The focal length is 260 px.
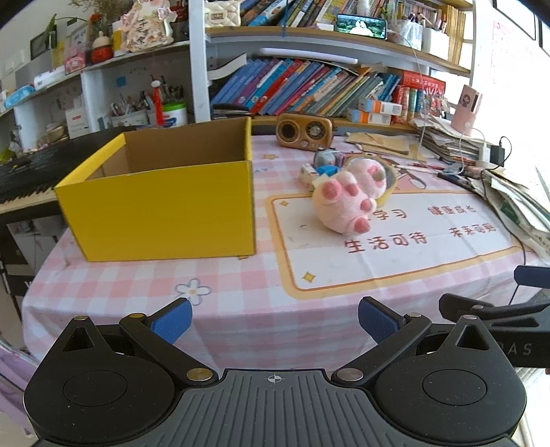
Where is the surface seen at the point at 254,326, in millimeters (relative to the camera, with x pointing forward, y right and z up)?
(246, -21, -89)

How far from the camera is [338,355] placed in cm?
29.8

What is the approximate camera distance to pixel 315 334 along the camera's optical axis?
0.264m

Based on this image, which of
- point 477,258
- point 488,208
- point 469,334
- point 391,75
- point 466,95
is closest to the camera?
point 469,334

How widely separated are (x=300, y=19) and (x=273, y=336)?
2.686 ft

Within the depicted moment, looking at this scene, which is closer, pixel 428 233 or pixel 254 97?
pixel 428 233

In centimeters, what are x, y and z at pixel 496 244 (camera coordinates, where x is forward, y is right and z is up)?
(32.1, 38.2, -1.3)

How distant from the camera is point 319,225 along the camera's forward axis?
0.354 meters

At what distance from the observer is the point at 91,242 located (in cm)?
26.1

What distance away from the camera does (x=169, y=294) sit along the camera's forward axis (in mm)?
252

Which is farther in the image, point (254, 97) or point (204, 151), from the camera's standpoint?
point (254, 97)

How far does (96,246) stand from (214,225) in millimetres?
161

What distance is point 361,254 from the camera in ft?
1.006

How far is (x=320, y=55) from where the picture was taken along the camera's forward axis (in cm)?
62.2

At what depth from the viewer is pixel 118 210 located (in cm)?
24.1

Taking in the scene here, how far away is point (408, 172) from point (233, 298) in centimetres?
49.3

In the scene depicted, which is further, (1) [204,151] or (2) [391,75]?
(2) [391,75]

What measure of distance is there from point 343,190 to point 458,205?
310mm

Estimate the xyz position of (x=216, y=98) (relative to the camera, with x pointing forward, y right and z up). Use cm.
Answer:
(69.4, -18.4, 42.7)

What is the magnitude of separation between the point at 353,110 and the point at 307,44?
0.280 m

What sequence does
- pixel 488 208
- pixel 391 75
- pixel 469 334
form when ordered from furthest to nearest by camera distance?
pixel 391 75 → pixel 488 208 → pixel 469 334

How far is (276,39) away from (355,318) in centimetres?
79.7

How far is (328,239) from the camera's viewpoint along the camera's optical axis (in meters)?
0.330
